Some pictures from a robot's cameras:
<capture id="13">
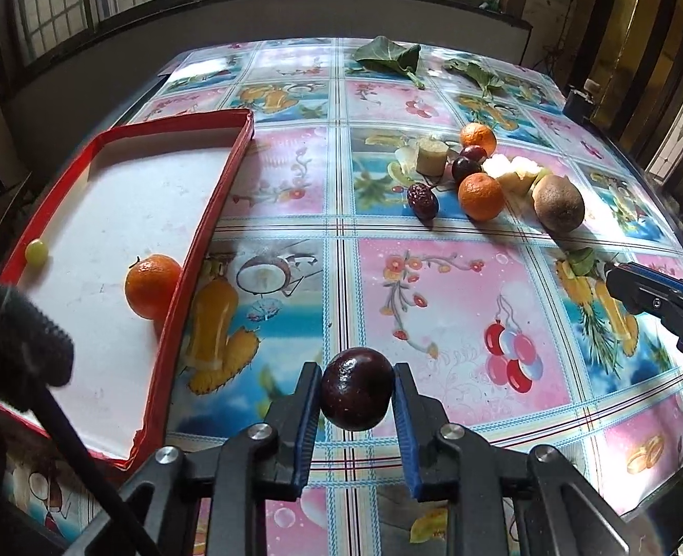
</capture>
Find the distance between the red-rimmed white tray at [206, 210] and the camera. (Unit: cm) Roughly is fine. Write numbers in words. Eighteen centimetres.
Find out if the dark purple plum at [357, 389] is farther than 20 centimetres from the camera No.
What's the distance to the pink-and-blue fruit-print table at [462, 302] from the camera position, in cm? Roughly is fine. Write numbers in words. Eighteen centimetres.
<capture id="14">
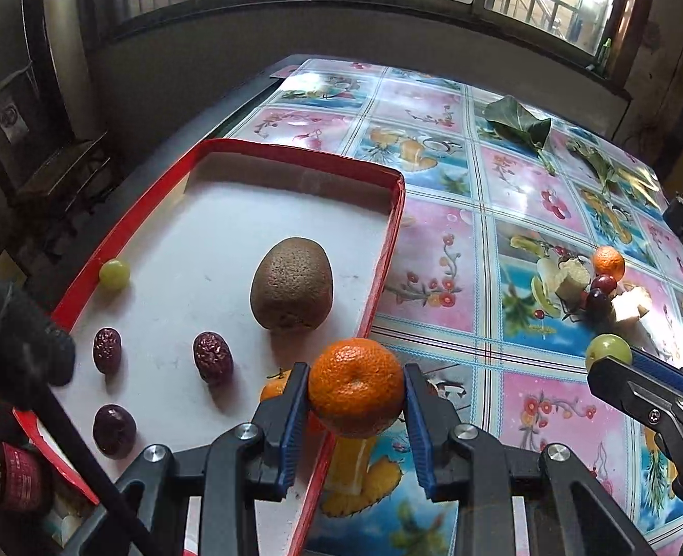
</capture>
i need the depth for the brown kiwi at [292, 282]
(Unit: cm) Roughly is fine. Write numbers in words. Sixteen centimetres.
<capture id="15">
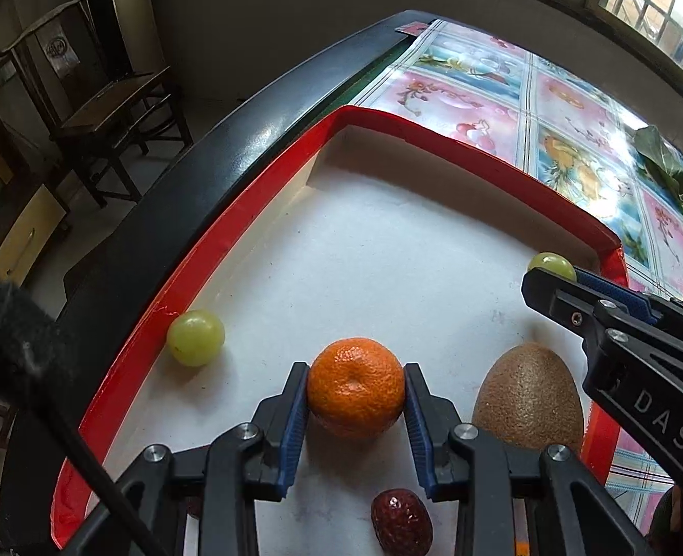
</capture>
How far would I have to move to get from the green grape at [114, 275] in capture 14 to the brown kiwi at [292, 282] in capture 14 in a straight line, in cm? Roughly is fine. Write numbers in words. Fourteen centimetres.
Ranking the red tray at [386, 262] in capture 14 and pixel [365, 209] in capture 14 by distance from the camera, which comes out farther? Pixel [365, 209] in capture 14.
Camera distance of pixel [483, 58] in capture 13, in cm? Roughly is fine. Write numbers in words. Forty-eight centimetres.
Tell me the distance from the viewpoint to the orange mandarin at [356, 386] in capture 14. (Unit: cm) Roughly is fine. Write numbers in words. Ten centimetres.
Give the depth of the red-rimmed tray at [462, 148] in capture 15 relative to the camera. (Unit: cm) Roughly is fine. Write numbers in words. Sixteen centimetres.
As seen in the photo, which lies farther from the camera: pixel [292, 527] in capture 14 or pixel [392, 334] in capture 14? Pixel [392, 334] in capture 14.
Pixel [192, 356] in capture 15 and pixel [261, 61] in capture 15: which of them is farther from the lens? Pixel [261, 61] in capture 15.
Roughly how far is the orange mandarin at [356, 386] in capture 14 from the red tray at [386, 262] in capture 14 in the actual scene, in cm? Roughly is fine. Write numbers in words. Ten centimetres.
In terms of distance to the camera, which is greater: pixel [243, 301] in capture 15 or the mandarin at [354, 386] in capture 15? Pixel [243, 301] in capture 15.
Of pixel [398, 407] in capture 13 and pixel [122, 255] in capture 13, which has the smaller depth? Pixel [398, 407] in capture 13.
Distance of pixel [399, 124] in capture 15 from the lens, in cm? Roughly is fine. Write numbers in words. Seventeen centimetres.
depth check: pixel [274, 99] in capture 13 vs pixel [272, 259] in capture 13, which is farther Pixel [274, 99] in capture 13.
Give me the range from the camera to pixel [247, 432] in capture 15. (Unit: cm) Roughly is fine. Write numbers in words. Eight centimetres.
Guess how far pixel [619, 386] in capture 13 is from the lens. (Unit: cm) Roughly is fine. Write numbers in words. Fourteen centimetres.
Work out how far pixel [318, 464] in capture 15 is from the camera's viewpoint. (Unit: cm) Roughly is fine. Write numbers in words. Eleven centimetres.
